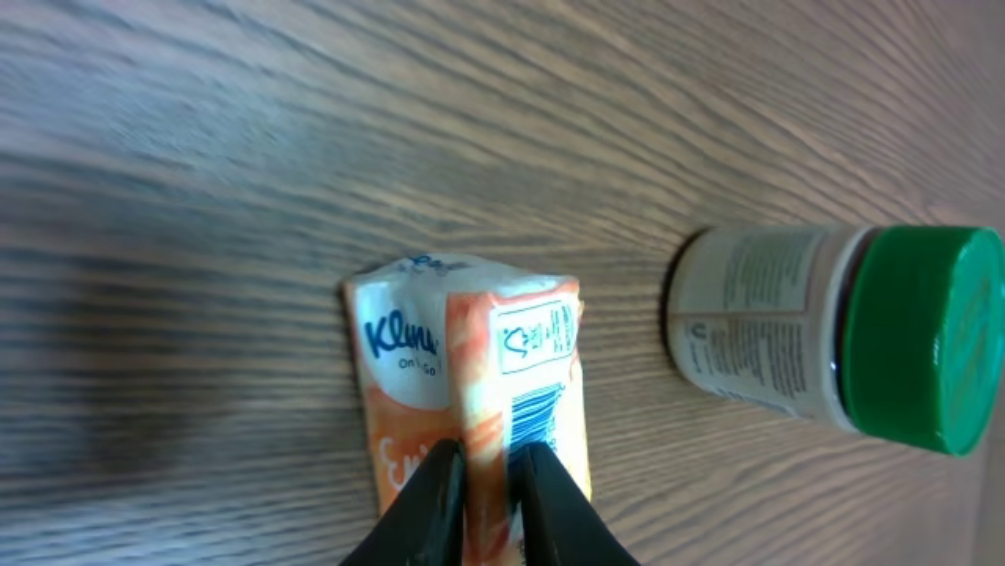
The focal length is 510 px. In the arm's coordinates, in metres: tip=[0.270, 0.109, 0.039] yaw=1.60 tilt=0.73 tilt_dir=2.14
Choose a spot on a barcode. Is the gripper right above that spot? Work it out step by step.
Barcode: at (536, 403)
Spot straight below the gripper: (497, 467)
Gap right in the picture ≈ 0.005 m
Gap up in the picture ≈ 0.013 m
Picture right, in the arm's axes = (cos(yaw), sin(yaw)) = (cos(1.60), sin(1.60)) = (-0.029, 1.000)
Picture up, in the arm's axes = (-sin(yaw), cos(yaw)) = (-1.000, -0.029)
Move = gap right * picture right + gap up * picture up = 0.005 * (-0.029, 1.000) + 0.013 * (-1.000, -0.029) = (-0.013, 0.005) m
New position = tip + move = (0.270, 0.109) + (-0.013, 0.005) = (0.257, 0.114) m
Distance to move = sqrt((-0.013)^2 + 0.005^2) = 0.014 m
Lined up (within 0.02 m)? 0.014 < 0.02, so yes
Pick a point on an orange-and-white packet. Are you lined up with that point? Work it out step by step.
Orange-and-white packet: at (465, 323)
Spot straight below the gripper: (497, 467)
Gap right in the picture ≈ -0.008 m
Gap up in the picture ≈ 0.028 m
Picture right, in the arm's axes = (cos(yaw), sin(yaw)) = (cos(1.60), sin(1.60)) = (-0.029, 1.000)
Picture up, in the arm's axes = (-sin(yaw), cos(yaw)) = (-1.000, -0.029)
Move = gap right * picture right + gap up * picture up = -0.008 * (-0.029, 1.000) + 0.028 * (-1.000, -0.029) = (-0.028, -0.009) m
New position = tip + move = (0.270, 0.109) + (-0.028, -0.009) = (0.242, 0.100) m
Distance to move = sqrt((-0.028)^2 + (-0.009)^2) = 0.029 m
Lined up (within 0.02 m)? 0.029 >= 0.02, so no
